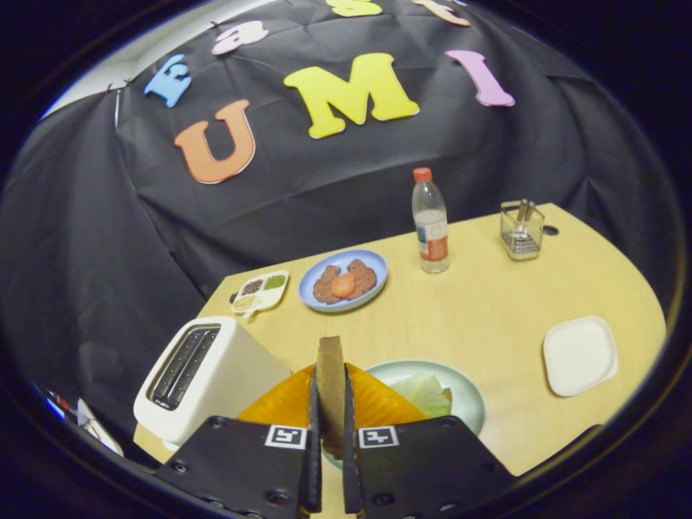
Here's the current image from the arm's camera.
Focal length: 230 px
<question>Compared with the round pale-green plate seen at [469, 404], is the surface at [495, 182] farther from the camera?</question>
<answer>yes</answer>
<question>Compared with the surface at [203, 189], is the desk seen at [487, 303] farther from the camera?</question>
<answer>no</answer>
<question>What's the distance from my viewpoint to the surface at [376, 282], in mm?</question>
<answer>481 millimetres</answer>
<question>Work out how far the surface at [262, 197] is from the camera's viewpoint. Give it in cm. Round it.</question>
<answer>72 centimetres</answer>
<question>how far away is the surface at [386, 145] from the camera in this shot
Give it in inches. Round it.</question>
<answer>25 inches</answer>
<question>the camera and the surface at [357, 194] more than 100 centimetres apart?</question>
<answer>no</answer>
